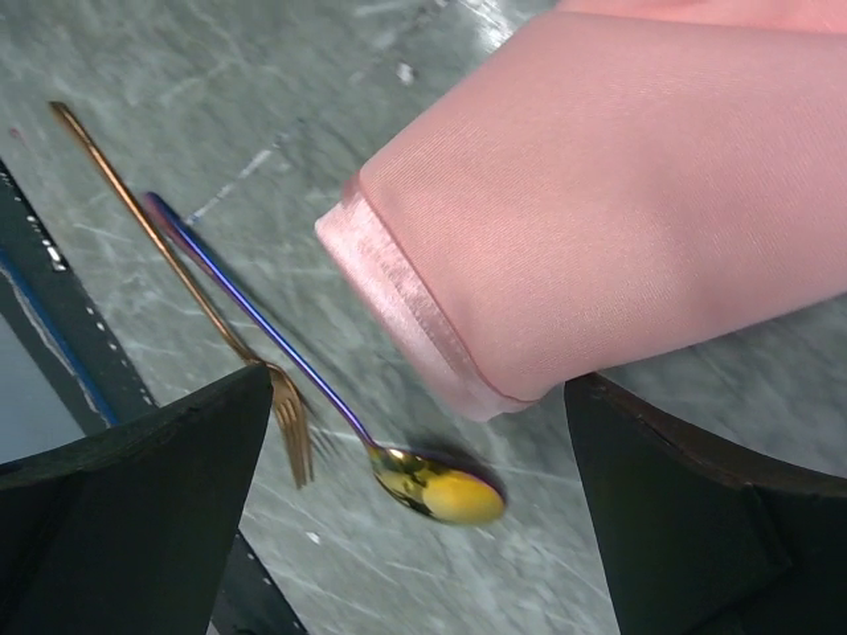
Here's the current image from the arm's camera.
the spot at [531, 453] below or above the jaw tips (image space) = below
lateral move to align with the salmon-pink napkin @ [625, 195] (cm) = 4.6 to the right
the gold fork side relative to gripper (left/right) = left
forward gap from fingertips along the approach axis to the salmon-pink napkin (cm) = 0.8
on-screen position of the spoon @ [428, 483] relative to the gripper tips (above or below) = below
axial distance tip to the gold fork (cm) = 3.8
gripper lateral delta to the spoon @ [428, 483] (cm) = 0.3 to the right
